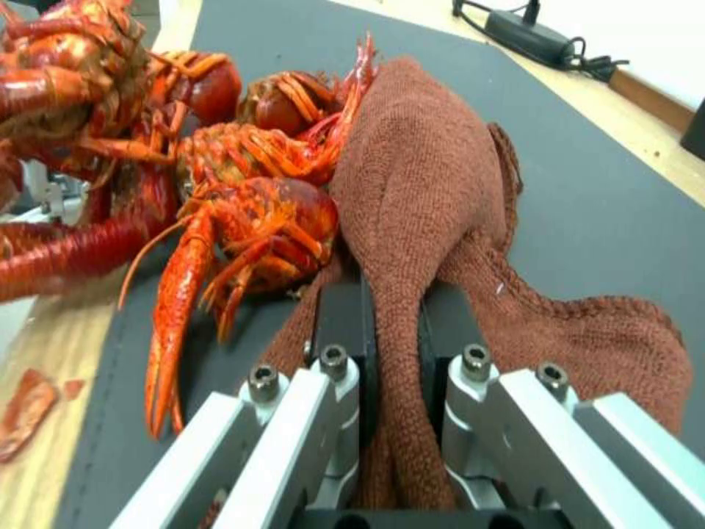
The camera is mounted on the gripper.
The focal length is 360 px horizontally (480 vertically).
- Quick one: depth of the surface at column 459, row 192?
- 4.9 in
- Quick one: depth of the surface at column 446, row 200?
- 4.8 in
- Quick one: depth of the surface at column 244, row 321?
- 5.6 in
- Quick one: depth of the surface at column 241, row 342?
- 5.4 in
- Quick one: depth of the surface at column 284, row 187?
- 5.7 in
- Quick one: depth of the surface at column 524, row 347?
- 5.5 in
